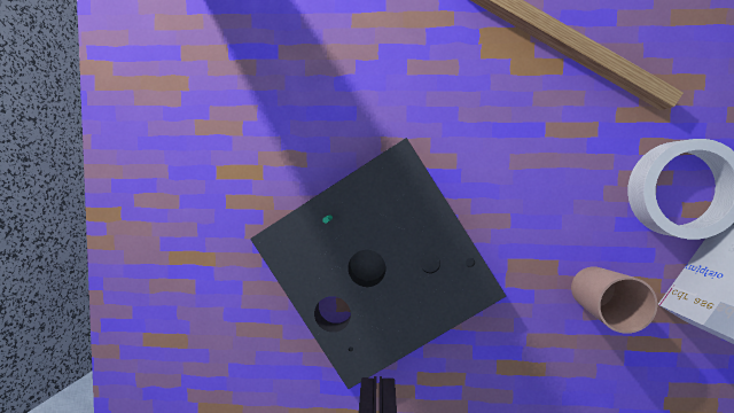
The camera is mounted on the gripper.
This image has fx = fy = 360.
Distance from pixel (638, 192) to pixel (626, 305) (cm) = 11
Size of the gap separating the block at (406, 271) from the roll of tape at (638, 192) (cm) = 16
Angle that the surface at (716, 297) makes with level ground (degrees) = 90
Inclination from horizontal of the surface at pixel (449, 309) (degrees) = 0
